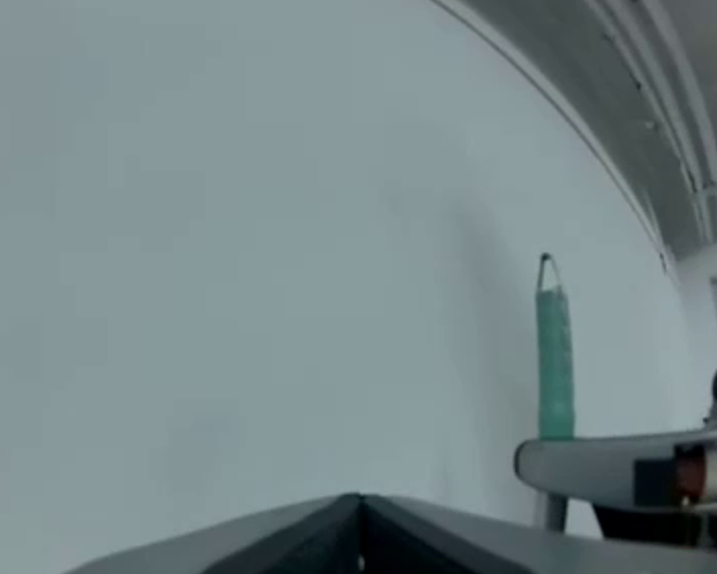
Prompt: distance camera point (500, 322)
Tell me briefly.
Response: It's 38.8 centimetres away.

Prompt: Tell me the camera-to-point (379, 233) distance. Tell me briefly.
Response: Approximately 32.3 centimetres.

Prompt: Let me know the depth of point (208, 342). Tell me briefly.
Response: Depth: 20.8 centimetres.

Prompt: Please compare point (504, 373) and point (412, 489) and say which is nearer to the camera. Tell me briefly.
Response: Point (412, 489) is closer to the camera.

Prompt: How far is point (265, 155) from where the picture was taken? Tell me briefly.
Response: Depth: 28.4 centimetres.

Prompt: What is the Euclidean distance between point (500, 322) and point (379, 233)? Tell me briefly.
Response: roughly 20.4 centimetres

